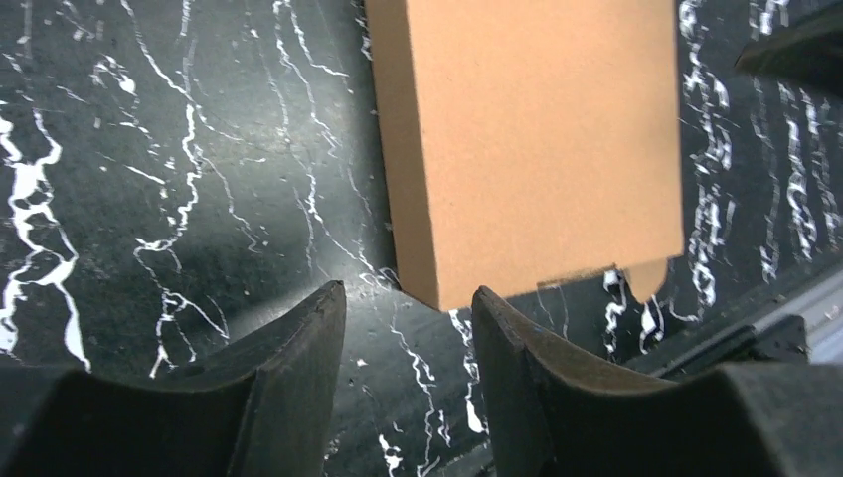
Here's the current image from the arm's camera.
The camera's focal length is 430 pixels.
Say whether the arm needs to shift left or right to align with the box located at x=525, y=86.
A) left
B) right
B
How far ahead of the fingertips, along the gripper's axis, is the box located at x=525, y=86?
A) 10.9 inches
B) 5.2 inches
B
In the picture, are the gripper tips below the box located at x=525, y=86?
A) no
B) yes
B
